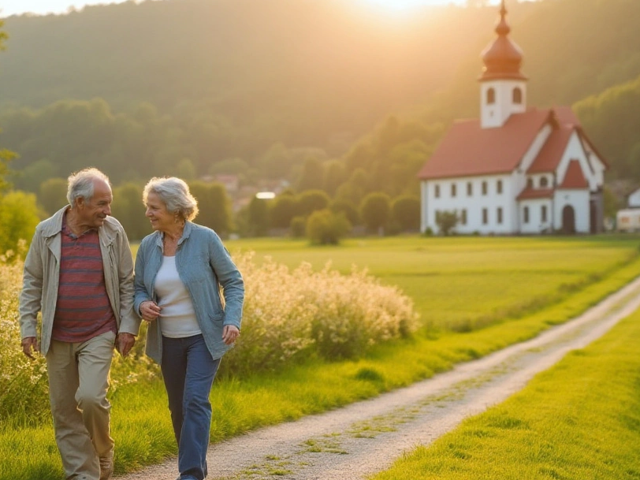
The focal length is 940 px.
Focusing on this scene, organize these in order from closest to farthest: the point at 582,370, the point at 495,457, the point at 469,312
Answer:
the point at 495,457 < the point at 582,370 < the point at 469,312

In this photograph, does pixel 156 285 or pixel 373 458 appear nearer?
pixel 156 285

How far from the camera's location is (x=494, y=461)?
328 inches

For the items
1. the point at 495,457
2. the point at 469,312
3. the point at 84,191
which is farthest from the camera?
the point at 469,312

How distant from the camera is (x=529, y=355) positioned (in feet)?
62.0

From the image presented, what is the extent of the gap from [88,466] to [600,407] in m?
7.41

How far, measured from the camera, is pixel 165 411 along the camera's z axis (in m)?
9.65

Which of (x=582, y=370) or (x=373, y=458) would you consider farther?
(x=582, y=370)

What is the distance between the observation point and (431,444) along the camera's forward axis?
9.08 metres

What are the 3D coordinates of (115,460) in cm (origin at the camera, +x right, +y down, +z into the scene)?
(-170, 184, 783)

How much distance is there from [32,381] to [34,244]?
2.15 meters

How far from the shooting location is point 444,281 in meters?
38.6

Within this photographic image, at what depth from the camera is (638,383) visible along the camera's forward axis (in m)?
15.0

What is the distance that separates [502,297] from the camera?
107 feet

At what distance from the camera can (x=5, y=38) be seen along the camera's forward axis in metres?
25.0

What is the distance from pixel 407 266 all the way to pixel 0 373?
38.6 m

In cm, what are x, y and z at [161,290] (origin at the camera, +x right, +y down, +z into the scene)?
(-122, 39, 723)

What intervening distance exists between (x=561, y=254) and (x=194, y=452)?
4896 centimetres

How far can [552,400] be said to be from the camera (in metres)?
12.1

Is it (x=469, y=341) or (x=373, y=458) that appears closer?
(x=373, y=458)

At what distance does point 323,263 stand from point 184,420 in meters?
40.7

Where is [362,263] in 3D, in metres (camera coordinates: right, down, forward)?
(2.24, 1.23, 49.44)

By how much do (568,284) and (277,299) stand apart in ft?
80.7
